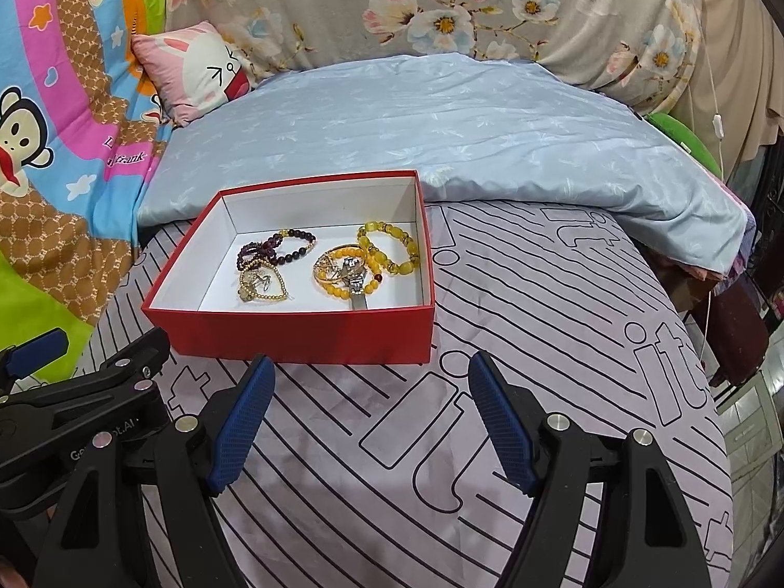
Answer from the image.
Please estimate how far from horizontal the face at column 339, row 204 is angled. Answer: about 85°
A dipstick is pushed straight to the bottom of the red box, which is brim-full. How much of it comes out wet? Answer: about 2.5 inches
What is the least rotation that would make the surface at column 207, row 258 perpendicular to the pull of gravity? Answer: about 89°
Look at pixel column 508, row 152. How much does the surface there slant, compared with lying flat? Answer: about 3°
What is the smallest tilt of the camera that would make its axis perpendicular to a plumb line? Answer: about 49°
